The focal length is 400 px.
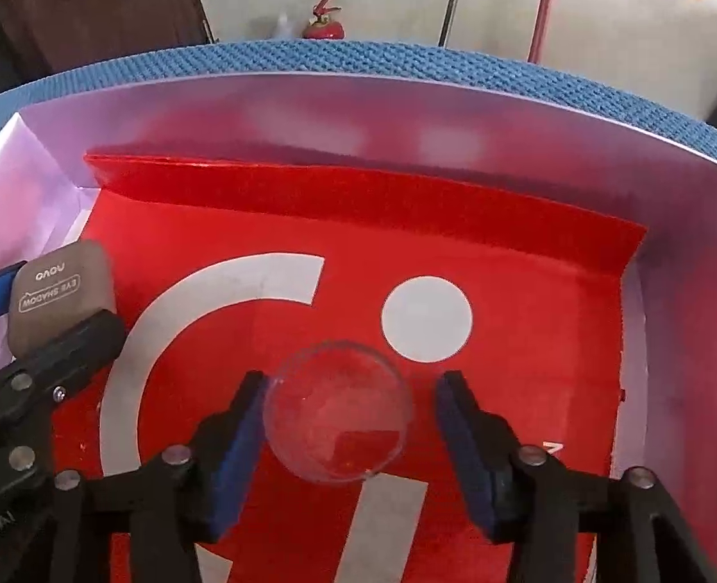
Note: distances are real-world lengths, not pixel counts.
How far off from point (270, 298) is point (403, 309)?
5.0cm

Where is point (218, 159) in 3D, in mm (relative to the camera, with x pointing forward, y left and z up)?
(146, 57, 53)

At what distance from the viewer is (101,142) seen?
5.80 inches

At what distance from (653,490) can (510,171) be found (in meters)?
0.103

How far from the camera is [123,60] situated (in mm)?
264

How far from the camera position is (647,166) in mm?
98

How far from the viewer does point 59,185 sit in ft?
0.577

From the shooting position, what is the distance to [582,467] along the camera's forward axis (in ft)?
0.362

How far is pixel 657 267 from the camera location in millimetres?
121

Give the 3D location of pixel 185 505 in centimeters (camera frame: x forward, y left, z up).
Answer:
(6.3, 3.3, -4.2)

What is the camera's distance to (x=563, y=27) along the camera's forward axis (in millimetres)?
838

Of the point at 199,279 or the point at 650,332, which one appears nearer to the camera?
the point at 650,332

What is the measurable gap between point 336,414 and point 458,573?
7.0 cm

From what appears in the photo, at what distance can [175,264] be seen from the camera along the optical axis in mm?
158

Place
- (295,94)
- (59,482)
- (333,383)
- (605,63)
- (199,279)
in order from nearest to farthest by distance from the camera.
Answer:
(59,482) < (295,94) < (333,383) < (199,279) < (605,63)

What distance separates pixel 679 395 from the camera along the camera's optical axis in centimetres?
9.8

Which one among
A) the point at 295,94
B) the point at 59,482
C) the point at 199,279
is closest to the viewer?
the point at 59,482

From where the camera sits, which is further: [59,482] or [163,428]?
[163,428]

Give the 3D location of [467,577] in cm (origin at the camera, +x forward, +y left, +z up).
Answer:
(10.0, -3.6, -9.3)

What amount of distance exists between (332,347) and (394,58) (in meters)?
0.189

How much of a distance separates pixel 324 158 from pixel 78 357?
108 mm

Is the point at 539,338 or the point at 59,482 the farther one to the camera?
the point at 539,338

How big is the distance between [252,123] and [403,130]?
5.3cm
